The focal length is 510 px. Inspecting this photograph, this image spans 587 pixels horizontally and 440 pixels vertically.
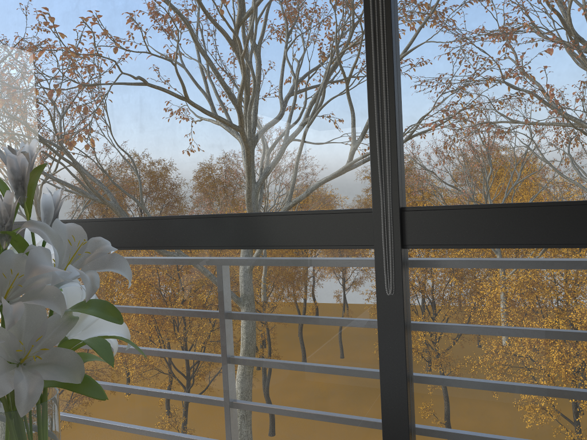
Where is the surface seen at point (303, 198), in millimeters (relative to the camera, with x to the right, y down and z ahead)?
(247, -405, 12538)

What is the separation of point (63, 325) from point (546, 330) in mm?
3767

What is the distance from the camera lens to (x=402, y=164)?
15.5 ft

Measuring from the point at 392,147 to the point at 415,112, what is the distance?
1974 millimetres

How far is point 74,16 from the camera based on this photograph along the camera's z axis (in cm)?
361

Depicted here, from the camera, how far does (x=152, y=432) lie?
4.78m

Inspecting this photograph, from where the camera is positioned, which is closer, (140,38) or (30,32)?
(140,38)

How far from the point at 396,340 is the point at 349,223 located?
28cm

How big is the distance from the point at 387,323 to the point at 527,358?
1298 inches

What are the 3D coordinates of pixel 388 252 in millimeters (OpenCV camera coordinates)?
(213, 84, 1135)

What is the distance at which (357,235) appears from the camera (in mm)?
1184

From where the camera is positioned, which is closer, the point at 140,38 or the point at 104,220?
the point at 104,220

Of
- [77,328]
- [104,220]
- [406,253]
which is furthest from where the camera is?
[406,253]

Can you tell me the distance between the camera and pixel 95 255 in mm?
1031

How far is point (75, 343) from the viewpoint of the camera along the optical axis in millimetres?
1011

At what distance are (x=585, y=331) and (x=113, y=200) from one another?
1105 cm

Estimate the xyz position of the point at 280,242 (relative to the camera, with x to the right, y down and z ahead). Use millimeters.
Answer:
(-32, 68, 1267)

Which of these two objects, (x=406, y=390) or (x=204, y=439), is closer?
(x=406, y=390)

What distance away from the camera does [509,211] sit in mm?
1048

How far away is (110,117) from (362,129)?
5.83 feet

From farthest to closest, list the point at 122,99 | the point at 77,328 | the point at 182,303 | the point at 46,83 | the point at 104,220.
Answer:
the point at 182,303, the point at 46,83, the point at 122,99, the point at 104,220, the point at 77,328

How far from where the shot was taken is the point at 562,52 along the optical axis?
8.48 ft

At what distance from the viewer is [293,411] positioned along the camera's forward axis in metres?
4.38
